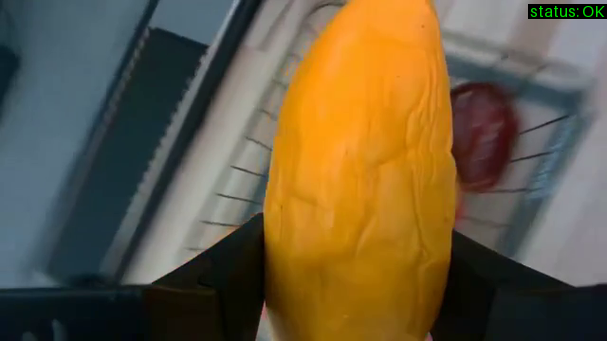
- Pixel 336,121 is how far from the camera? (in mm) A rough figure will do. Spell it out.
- Sixty-nine millimetres.
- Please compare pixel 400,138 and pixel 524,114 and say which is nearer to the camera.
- Pixel 400,138.
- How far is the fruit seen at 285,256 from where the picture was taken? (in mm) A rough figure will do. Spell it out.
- Seventy-six millimetres.
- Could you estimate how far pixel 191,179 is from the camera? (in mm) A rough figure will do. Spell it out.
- Four hundred thirty millimetres.
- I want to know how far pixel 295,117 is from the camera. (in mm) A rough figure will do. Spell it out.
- Seventy-six millimetres.
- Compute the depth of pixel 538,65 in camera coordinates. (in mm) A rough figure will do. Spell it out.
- Three hundred nineteen millimetres.
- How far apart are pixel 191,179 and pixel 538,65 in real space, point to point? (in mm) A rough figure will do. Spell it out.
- Four hundred thirty-seven millimetres.
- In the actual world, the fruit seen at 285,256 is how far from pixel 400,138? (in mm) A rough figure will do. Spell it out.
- Thirty-nine millimetres.
